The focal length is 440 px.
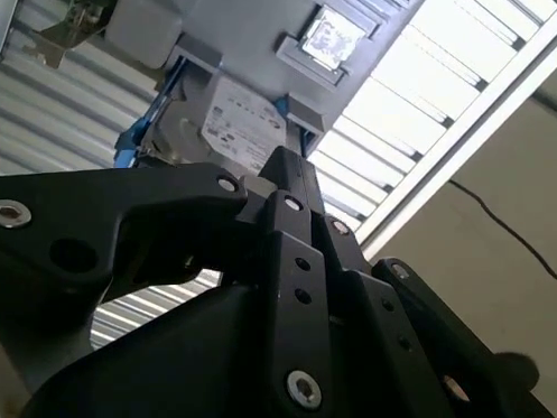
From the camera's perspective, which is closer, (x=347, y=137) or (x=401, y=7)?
(x=401, y=7)

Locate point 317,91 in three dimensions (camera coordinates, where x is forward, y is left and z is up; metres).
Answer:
(0.350, -0.031, 0.094)

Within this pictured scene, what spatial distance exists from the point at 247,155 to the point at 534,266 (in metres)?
1.570

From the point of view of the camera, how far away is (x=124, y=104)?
0.365m

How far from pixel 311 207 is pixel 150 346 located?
0.234ft

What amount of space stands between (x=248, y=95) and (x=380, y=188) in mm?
160

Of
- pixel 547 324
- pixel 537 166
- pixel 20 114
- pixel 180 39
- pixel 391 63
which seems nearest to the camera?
pixel 180 39

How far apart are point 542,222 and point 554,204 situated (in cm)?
7.1

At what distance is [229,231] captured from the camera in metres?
0.110

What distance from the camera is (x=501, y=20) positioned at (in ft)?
1.077

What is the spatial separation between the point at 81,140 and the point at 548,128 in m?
1.280

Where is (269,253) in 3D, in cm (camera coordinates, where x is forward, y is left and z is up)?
(9.4, 0.2, -0.9)

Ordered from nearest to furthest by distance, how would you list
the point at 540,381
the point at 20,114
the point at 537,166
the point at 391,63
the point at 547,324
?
the point at 391,63
the point at 20,114
the point at 537,166
the point at 547,324
the point at 540,381

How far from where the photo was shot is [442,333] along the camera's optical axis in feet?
0.331

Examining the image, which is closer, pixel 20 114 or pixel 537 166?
pixel 20 114

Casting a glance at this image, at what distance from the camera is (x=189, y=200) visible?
0.321ft

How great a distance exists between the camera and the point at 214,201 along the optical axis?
10.3 cm

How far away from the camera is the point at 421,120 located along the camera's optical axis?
0.374 metres

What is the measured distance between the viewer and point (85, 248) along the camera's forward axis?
7.3 centimetres

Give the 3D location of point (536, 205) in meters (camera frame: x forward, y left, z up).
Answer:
(1.392, -0.810, 0.011)

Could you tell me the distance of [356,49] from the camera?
1.077 ft

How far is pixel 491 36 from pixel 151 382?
36.4 centimetres

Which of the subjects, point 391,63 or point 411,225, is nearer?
point 391,63
